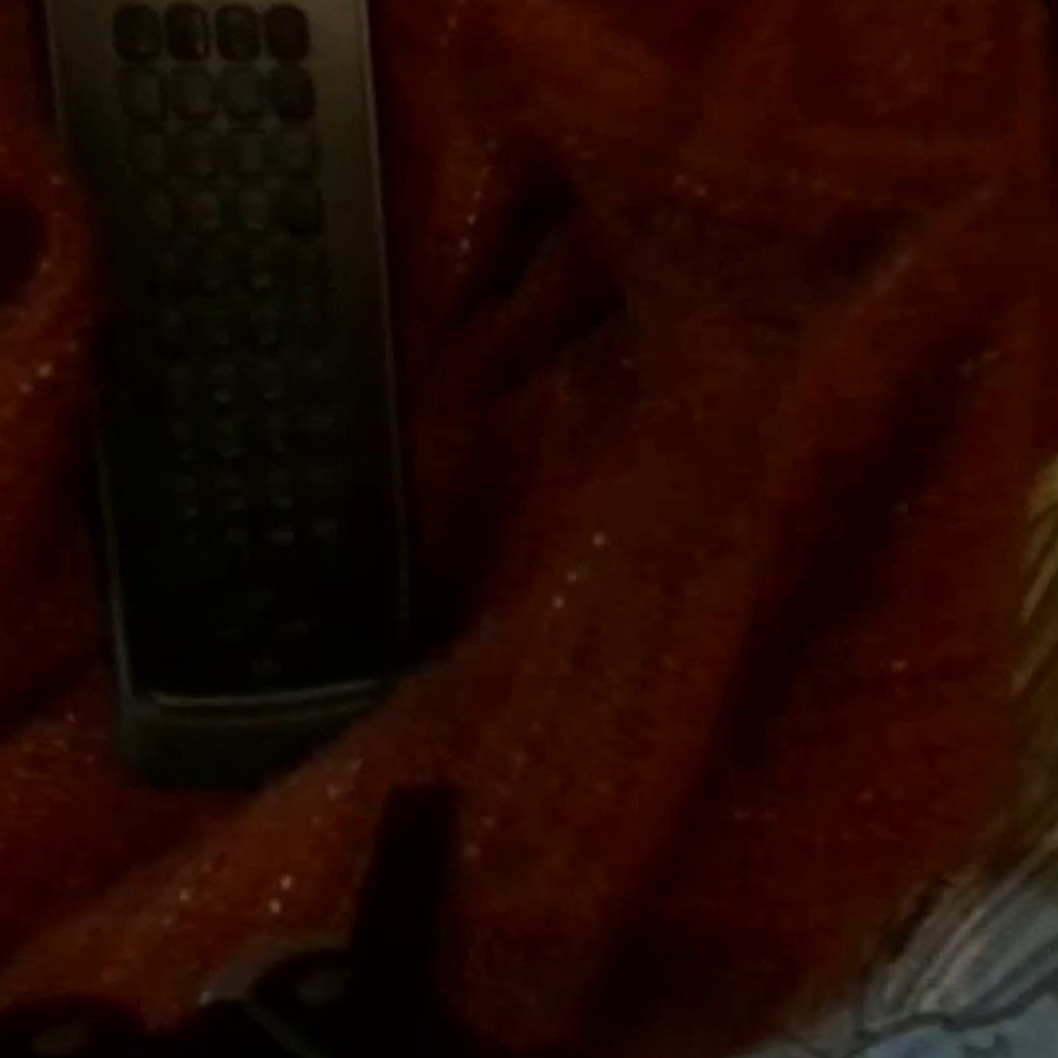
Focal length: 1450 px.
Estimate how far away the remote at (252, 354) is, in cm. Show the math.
Real size ≈ 4.4 cm
Endpoints: (102, 370), (391, 341)
Size in the image = √((391 − 102)² + (370 − 341)²) = 290 px
Distance = focal length × real size / size in the image = 1450 × 4.4 / 290 = 22.0 cm
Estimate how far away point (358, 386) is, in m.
0.228
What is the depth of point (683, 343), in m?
0.217
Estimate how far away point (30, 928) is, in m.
0.248
